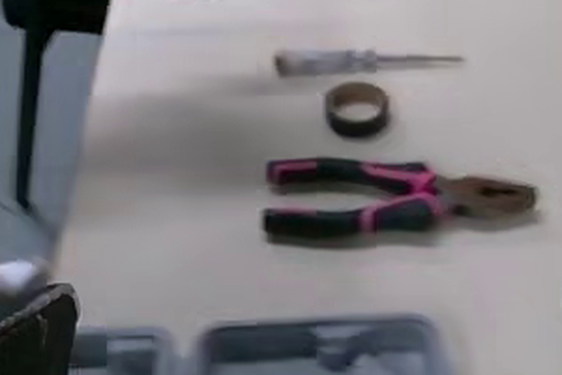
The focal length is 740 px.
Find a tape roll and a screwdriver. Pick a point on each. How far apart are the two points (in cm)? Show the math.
Tape roll: pixel (351, 96), depth ≈ 48.0 cm
Screwdriver: pixel (291, 62), depth ≈ 50.2 cm
Offset in the image plane ≈ 4.7 cm
Depth offset = 50.2 − 48.0 = 2.2 cm
Straight-line distance = √(offset in the image plane² + depth offset²) = √(4.7² + 2.2²) = 5.2 cm
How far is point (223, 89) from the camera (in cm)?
50.0
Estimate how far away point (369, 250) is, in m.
0.41
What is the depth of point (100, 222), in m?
0.43
